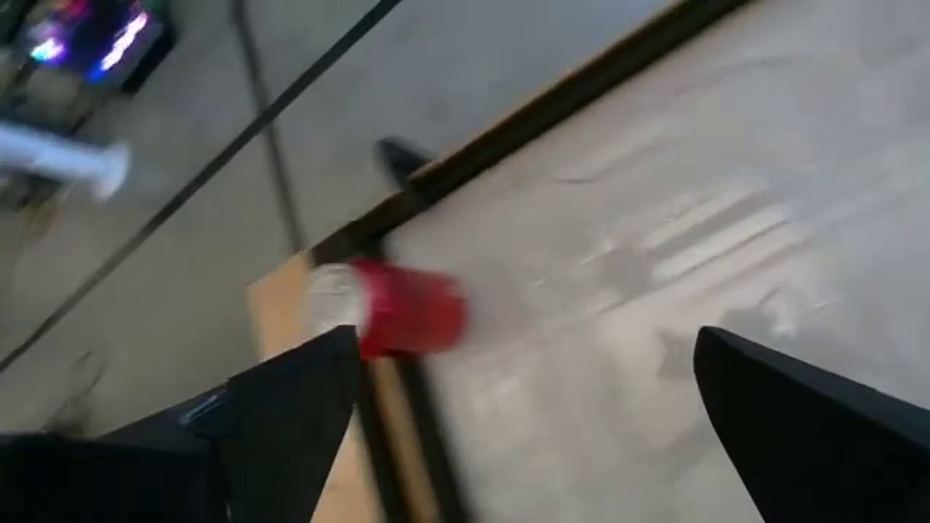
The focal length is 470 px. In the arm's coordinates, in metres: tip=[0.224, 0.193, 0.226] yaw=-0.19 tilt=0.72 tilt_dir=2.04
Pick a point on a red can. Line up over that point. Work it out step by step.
Red can: pixel (388, 308)
Where the gripper would land: (653, 358)
Offset right in the image: about -0.142 m
Offset up in the image: about 0.031 m
Image right, in the arm's axes = (cos(yaw), sin(yaw)) = (cos(-0.19), sin(-0.19)) = (0.982, -0.189)
Image up, in the arm's axes = (-sin(yaw), cos(yaw)) = (0.189, 0.982)
Move = offset right * image right + offset up * image up = -0.142 * (0.982, -0.189) + 0.031 * (0.189, 0.982) = (-0.134, 0.057) m
Goal = tip + move = (0.224, 0.193) + (-0.134, 0.057) = (0.090, 0.250) m
Distance to move = sqrt((-0.134)^2 + 0.057^2) = 0.146 m
Lined up before moving (within 0.02 m)? 0.146 >= 0.02, so no
